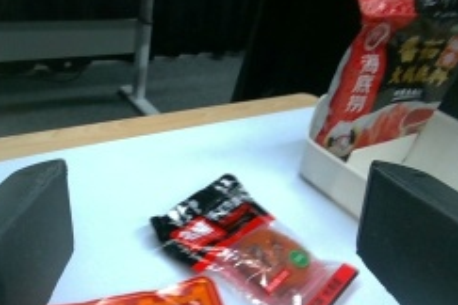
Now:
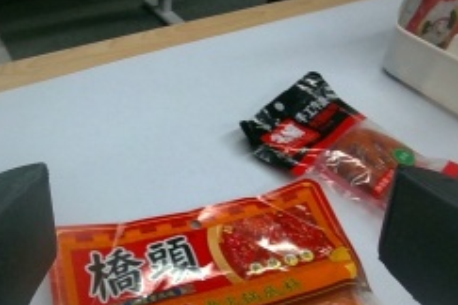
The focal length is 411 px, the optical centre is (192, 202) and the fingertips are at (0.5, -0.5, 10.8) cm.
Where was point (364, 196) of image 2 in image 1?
[257, 295]
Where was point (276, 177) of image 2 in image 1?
[179, 272]
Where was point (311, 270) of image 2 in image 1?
out of view
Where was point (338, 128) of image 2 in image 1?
[244, 228]
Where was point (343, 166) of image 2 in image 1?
[240, 266]
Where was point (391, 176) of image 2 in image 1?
[282, 276]
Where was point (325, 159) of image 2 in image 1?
[225, 257]
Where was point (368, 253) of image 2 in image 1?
out of view
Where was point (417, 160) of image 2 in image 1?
[312, 262]
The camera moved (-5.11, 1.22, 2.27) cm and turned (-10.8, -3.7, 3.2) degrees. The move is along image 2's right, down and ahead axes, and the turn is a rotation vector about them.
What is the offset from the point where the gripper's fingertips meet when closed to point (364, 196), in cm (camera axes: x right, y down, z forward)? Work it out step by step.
Same point in image 1: (257, 295)
Lens distortion: small
With the camera's turn undone = (257, 295) rotated by (10.8, 3.7, -3.2) degrees = (286, 212)
Disparity in x = 286 − 364 = -78 px
Pixels from centre = 286 − 192 = 94 px
Depth = (focal length × move right − pixels from centre × move ahead) ÷ disparity = (411 × (-5.11) − 94 × 2.27) ÷ (-78) = (-2100.21 − 213.38) ÷ (-78) = -2313.59 ÷ (-78) = 29.7 cm
Right of the camera = (x − centre x) × depth ÷ focal length = (364 − 192) × 29.7 ÷ 411 = 12.4 cm
Down from the camera = (y − centre y) × depth ÷ focal length = (196 − 202) × 29.7 ÷ 411 = -0.4 cm
From the fingertips = (right, down, depth) − fingertips = (12.4, -0.4, 29.7) − (0.5, -0.5, 10.8) = (11.9, 0.1, 18.9) cm
Between the fingers? no
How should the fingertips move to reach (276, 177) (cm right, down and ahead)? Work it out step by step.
Same point in image 1: (179, 272)
Lens distortion: small
With the camera's turn undone = (179, 272) rotated by (10.8, 3.7, -3.2) degrees = (207, 194)
Disparity in x = 207 − 276 = -69 px
Pixels from centre = 207 − 192 = 15 px
Depth = (focal length × move right − pixels from centre × move ahead) ÷ disparity = (411 × (-5.11) − 15 × 2.27) ÷ (-69) = (-2100.21 − 34.05) ÷ (-69) = -2134.26 ÷ (-69) = 30.9 cm
Right of the camera = (x − centre x) × depth ÷ focal length = (276 − 192) × 30.9 ÷ 411 = 6.3 cm
Down from the camera = (y − centre y) × depth ÷ focal length = (177 − 202) × 30.9 ÷ 411 = -1.9 cm
From the fingertips = (right, down, depth) − fingertips = (6.3, -1.9, 30.9) − (0.5, -0.5, 10.8) = (5.8, -1.4, 20.1) cm
Between the fingers? no
